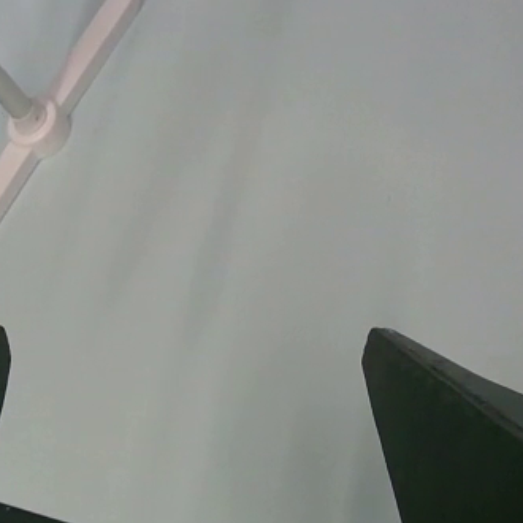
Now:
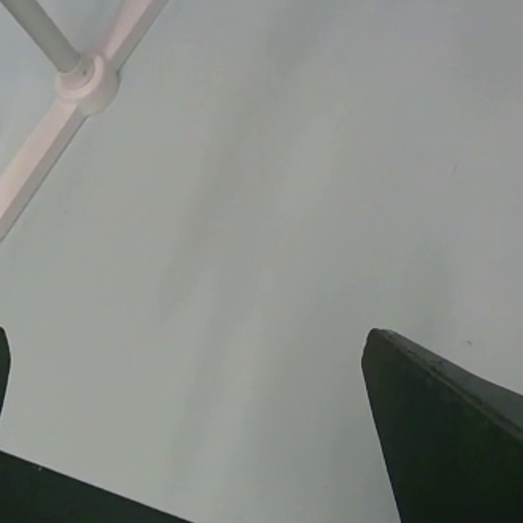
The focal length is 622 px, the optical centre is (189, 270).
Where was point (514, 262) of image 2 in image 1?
[446, 285]
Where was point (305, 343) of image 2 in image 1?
[259, 370]
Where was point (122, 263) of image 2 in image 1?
[81, 302]
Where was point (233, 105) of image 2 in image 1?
[181, 146]
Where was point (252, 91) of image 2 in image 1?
[199, 132]
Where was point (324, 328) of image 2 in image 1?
[276, 355]
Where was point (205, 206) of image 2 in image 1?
[158, 244]
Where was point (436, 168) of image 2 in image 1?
[372, 201]
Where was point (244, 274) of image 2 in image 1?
[199, 307]
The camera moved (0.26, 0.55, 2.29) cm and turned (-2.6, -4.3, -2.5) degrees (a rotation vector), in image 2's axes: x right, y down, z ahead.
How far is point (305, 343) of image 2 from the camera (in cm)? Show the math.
Same point in image 1: (259, 370)
Lens distortion: small
Corrected for the turn = (259, 370) rotated by (2.6, 4.3, 2.5) degrees = (302, 346)
Disparity in x = 302 − 305 = -3 px, too small to triangulate
Depth by eye ≈ 44.4 cm
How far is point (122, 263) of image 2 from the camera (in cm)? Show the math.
Same point in image 1: (81, 302)
Lens distortion: small
Corrected for the turn = (81, 302) rotated by (2.6, 4.3, 2.5) degrees = (128, 270)
Disparity in y = 270 − 263 = 7 px, too small to triangulate
Depth by eye ≈ 52.5 cm
